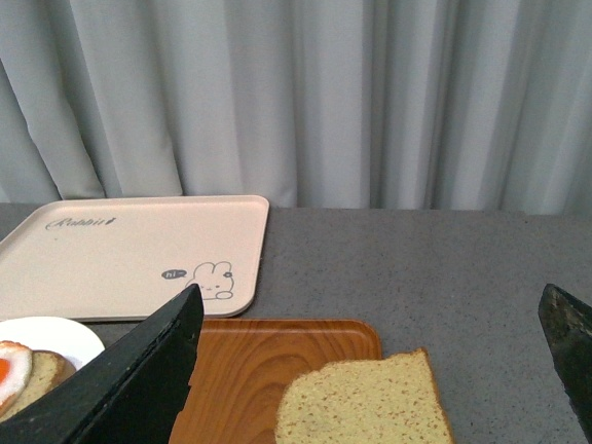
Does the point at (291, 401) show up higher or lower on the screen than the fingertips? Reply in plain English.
In the shot, the point at (291, 401) appears lower than the fingertips.

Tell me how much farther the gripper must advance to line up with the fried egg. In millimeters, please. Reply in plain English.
178 mm.

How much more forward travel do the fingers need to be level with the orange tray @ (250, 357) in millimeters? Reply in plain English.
211 mm ahead.

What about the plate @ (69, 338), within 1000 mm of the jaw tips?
yes

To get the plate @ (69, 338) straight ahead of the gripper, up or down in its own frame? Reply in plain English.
Go down.

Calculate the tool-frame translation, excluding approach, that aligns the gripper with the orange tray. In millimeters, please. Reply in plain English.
Approximately 91 mm left and 283 mm down.

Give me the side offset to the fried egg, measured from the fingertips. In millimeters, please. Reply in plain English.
About 301 mm left, I think.

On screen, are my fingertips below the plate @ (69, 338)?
No.

